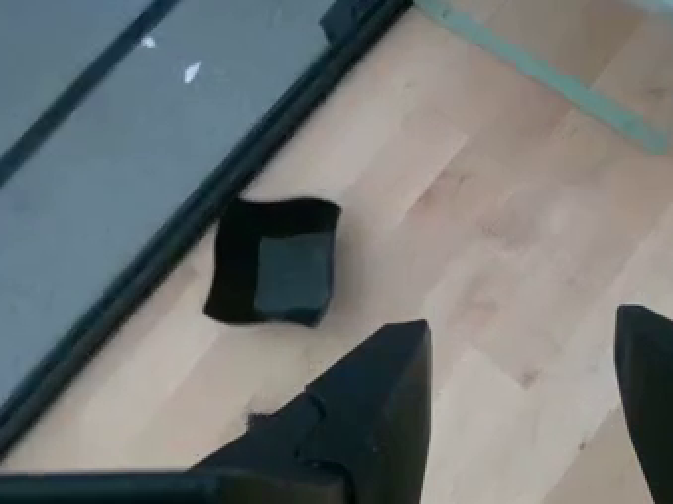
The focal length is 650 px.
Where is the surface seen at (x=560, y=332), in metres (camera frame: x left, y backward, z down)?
(-0.143, -0.394, 0.052)

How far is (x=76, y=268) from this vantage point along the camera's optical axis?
1.621 meters

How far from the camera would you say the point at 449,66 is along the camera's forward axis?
1.550 feet

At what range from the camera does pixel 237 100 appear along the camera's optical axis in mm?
1599

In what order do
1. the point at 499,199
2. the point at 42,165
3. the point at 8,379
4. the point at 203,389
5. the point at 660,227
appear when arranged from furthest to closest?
the point at 42,165 > the point at 8,379 > the point at 203,389 > the point at 499,199 > the point at 660,227

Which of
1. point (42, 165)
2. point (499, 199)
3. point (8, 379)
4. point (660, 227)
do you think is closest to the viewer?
point (660, 227)

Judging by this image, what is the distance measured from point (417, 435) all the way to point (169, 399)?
41.2cm

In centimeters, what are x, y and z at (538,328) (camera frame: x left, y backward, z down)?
(-13.0, -39.9, 4.9)

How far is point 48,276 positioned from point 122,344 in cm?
124.4

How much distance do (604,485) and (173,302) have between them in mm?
319

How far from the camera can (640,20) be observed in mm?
429

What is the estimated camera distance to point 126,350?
1.637 feet

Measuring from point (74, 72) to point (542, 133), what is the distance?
1.641 m

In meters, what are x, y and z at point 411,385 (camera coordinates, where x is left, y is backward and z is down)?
(-0.010, -0.086, 0.018)

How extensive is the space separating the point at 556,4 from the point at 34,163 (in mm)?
1585

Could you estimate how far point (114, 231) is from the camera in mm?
1613

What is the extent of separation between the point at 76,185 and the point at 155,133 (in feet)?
0.752

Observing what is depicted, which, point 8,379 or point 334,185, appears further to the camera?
point 8,379

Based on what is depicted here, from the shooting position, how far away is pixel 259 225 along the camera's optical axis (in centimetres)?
46.7

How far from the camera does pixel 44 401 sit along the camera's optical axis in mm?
504

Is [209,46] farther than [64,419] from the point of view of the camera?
Yes

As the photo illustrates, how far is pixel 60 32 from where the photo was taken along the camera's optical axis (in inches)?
73.23
